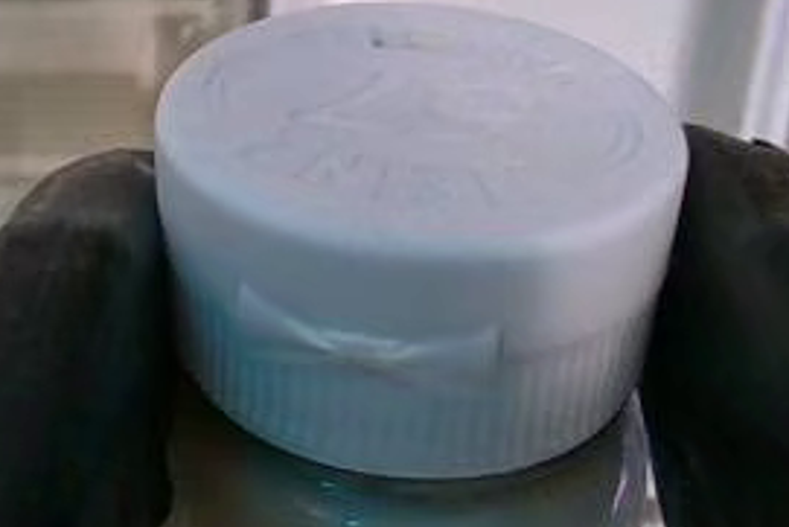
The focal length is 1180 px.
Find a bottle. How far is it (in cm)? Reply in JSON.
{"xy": [423, 196], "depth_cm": 7.5}
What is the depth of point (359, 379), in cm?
7.4
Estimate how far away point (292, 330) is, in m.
0.074
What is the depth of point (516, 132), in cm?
8.5
